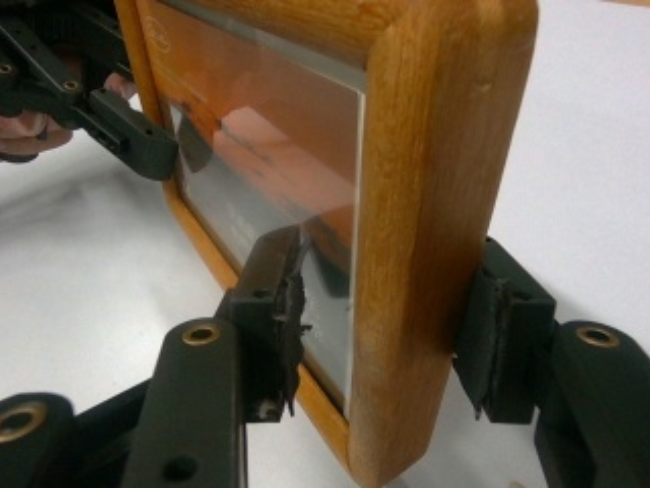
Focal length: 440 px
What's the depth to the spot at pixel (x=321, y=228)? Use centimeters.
Roughly 9.1 centimeters
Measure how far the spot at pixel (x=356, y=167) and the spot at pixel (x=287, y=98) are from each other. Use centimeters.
Roughly 2.4 centimeters
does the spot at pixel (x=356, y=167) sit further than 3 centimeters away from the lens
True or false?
True
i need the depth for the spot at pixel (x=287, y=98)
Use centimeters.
Roughly 8.7 centimeters
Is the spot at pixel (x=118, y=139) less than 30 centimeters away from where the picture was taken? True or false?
True
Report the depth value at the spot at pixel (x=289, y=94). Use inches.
Roughly 3.4 inches
